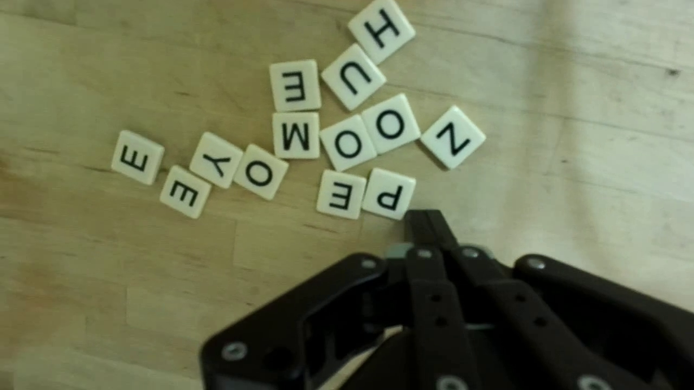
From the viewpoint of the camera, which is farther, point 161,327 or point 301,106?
point 161,327

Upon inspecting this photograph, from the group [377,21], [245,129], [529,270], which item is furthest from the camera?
[245,129]

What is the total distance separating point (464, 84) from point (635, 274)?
0.11 metres

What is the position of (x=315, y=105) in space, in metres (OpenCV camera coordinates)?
(-0.014, -0.036, 0.159)

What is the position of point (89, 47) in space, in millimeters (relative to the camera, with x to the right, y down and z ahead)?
(-108, -62, 165)

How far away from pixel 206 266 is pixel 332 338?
4.03 inches

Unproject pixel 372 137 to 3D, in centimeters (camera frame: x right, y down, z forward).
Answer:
(0.9, -2.4, 15.9)

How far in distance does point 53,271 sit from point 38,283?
0.039ft

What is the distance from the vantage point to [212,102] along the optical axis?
16.6cm

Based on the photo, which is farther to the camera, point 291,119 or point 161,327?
point 161,327

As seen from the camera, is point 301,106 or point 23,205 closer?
point 301,106

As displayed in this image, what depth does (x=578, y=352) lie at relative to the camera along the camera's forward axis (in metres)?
0.08

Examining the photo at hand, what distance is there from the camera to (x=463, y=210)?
16.8cm

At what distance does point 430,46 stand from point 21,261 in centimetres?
21.9

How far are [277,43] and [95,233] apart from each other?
12.6cm

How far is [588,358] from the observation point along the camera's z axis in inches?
2.94

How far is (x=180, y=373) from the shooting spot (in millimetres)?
80

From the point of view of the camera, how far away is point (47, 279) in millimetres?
200

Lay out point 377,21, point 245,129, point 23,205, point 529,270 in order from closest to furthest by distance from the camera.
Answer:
point 529,270 → point 377,21 → point 245,129 → point 23,205

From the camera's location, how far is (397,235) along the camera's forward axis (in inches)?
6.86

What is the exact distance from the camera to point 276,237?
180 millimetres

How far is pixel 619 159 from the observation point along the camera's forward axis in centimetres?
15.6

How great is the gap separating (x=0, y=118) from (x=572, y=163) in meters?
0.25
